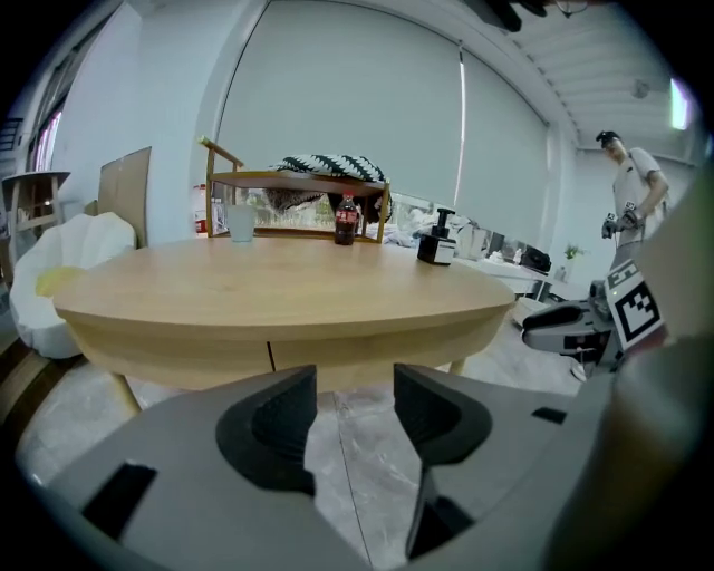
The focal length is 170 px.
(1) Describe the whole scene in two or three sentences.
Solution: A light wooden table with rounded edges stands in a bright room, holding a pale cup, a cola bottle with a red label and a dark pump dispenser. Behind it are a wooden-framed chair with a black-and-white patterned cloth and large pale blinds, with a white petal-shaped seat on the left. On the right, a person in a cap and light shirt stands holding a device, and gripper jaws fill the foreground.
(2) I want to know how far the pump dispenser near (436, 239) is from the camera. Use a full sentence.
Solution: The camera is separated from the pump dispenser near (436, 239) by 0.367 metres.
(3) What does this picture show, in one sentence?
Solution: A wide-angle view past a gripper's open jaws shows a wooden table with a cup, a cola bottle and a pump dispenser on it, while a person stands to the right.
(4) For the log: distance between the dark bottle near (348, 220) and the cup near (241, 222)? Use a full sentence.
Solution: The vector from the dark bottle near (348, 220) to the cup near (241, 222) has a length of 0.292 metres.
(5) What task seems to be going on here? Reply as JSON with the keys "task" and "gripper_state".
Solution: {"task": "likely approaching the table to handle one of the items on it", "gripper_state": "open and empty"}
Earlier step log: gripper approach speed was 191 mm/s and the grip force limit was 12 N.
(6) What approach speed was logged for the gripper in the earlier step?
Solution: 191 mm/s
